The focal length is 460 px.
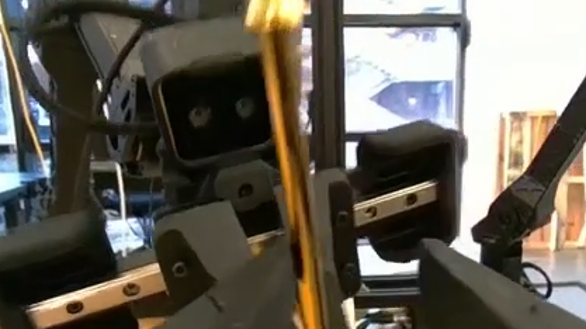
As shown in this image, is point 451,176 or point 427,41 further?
point 427,41

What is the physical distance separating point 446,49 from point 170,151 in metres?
3.444

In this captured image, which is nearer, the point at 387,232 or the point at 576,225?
the point at 387,232

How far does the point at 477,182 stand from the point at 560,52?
97.8 centimetres

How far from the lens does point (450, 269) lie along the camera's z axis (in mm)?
85

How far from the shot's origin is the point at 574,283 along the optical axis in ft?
8.950

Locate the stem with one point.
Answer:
[285,162]

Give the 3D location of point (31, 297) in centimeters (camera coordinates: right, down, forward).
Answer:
(-9.6, 4.9, 16.9)

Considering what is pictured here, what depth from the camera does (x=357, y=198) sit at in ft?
0.702

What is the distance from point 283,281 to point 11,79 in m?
3.865

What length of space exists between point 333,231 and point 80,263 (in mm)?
98

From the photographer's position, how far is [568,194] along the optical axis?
320.4cm

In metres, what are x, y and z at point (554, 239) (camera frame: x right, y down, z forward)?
(1.941, 0.558, 3.258)

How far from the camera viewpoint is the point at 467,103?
311.7 cm

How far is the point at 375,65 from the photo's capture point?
11.071 ft

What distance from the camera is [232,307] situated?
7.0cm

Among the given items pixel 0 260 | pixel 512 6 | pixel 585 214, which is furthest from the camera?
pixel 585 214

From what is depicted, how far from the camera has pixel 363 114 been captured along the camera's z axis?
342.3 cm
